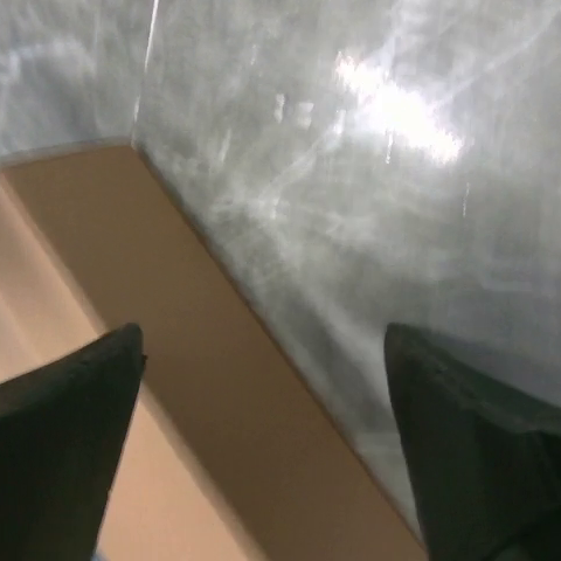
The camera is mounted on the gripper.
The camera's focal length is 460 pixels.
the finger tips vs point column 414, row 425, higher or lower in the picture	higher
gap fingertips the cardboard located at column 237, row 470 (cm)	5
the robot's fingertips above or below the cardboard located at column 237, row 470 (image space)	above
